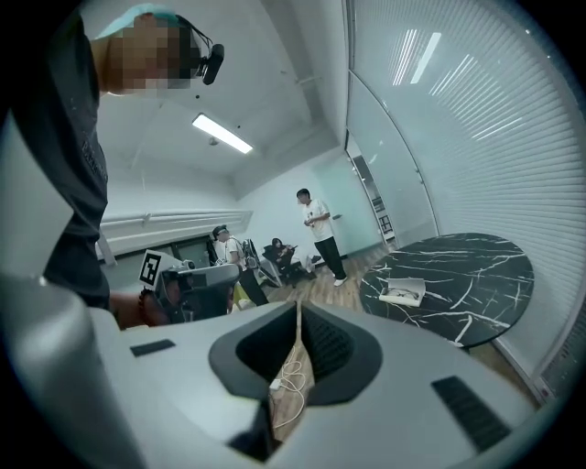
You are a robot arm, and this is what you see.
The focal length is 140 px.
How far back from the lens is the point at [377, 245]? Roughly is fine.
281cm
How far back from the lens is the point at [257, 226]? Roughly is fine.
361cm
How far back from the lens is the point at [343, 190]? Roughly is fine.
289cm
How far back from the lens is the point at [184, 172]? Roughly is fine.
236cm
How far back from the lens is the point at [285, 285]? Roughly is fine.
301cm
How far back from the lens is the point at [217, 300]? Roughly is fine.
21cm
